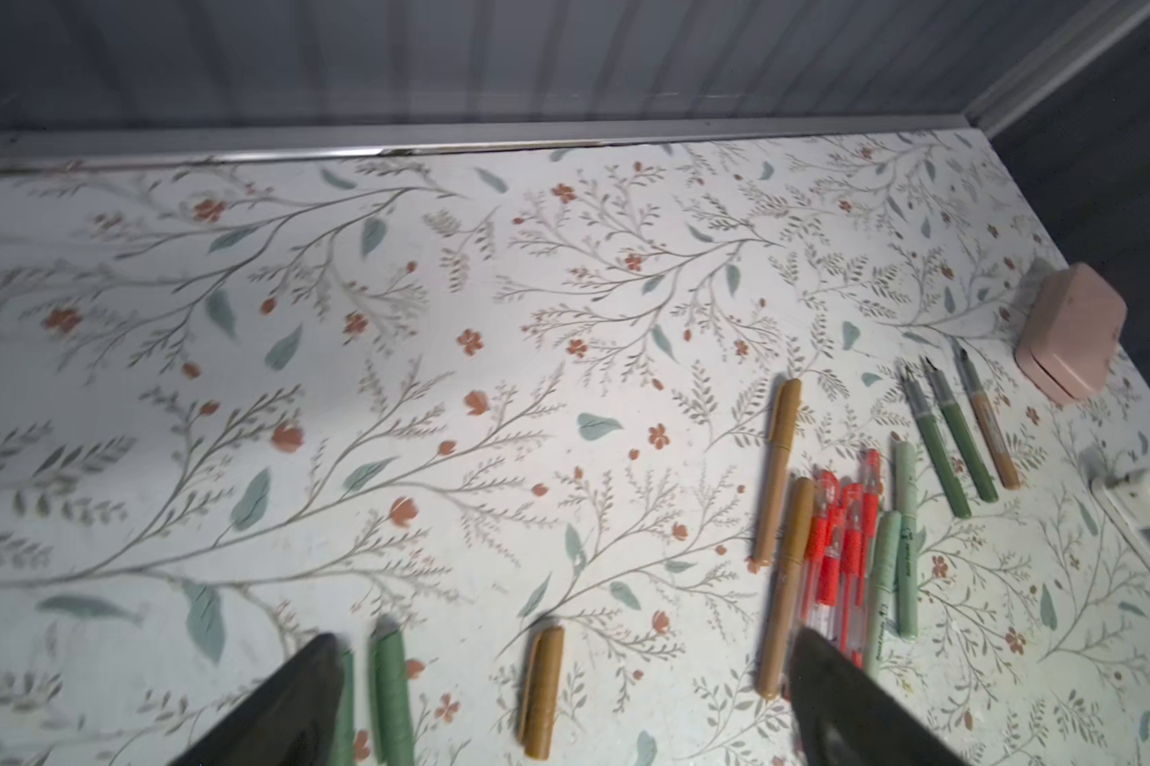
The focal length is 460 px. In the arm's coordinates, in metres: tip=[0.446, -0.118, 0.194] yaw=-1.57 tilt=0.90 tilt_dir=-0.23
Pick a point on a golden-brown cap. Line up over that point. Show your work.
Golden-brown cap: pixel (542, 693)
Spot straight below the gripper: (468, 621)
Error right in the image ≈ 0.039 m
Error up in the image ≈ -0.032 m
Image right, in the arm's axes = (cos(yaw), sin(yaw)) = (cos(-1.57), sin(-1.57)) = (0.001, -1.000)
Image up, in the arm's axes = (-sin(yaw), cos(yaw)) = (1.000, 0.001)
Move = error right * image right + error up * image up = 0.039 * (0.001, -1.000) + (-0.032) * (1.000, 0.001) = (-0.032, -0.039) m
New position = tip + move = (0.446, -0.118) + (-0.032, -0.039) = (0.414, -0.157) m
Length of the move = sqrt((-0.032)^2 + (-0.039)^2) = 0.050 m
Lined up before the move (within 0.02 m)? 0.050 >= 0.02, so no
